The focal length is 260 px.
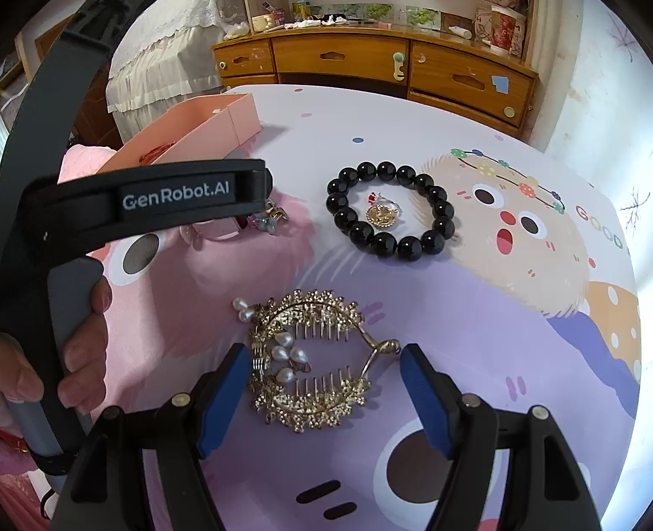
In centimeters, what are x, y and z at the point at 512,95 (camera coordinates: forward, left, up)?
(43.7, -47.5, 44.5)

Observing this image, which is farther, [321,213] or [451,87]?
[451,87]

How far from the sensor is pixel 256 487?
89mm

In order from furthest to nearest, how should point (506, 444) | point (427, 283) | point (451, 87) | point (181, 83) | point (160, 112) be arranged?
point (160, 112)
point (181, 83)
point (451, 87)
point (427, 283)
point (506, 444)

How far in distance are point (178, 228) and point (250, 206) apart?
0.473ft

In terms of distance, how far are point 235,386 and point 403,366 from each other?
0.07 m

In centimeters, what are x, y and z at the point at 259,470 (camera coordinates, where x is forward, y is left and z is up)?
(9.4, 3.2, -9.8)

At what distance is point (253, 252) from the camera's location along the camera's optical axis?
16.6 cm

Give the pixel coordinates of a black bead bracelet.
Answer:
(388,210)

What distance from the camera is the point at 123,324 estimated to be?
0.14m

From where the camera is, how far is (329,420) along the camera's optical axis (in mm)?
105

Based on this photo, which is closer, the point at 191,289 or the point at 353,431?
the point at 353,431

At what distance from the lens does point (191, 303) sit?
0.488 ft

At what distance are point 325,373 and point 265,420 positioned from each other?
0.125ft

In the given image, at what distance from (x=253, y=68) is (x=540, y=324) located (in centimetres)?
113.3

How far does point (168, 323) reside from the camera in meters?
0.14

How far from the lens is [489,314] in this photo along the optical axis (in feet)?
0.42

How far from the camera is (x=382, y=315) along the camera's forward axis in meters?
0.14
